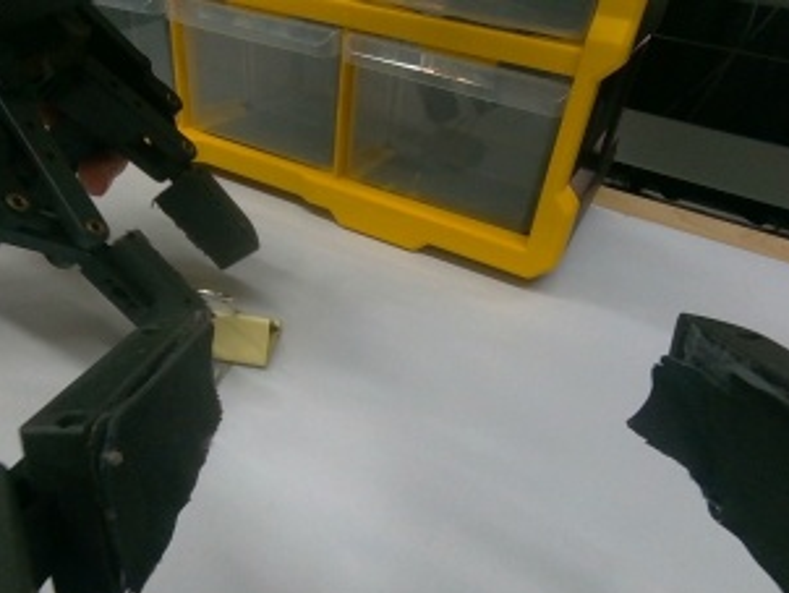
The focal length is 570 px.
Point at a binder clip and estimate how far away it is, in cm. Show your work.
Location: (249, 338)
Endpoints: (221, 362), (240, 311)
Size in pixels = √((240 − 221)² + (362 − 311)²) = 54 px
Real size ≈ 2.3 cm
Depth = focal length × real size ÷ size in pixels = 570 × 2.3 ÷ 54 = 24.3 cm
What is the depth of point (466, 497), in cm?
19.4
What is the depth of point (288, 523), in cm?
18.0
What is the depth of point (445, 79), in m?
0.269
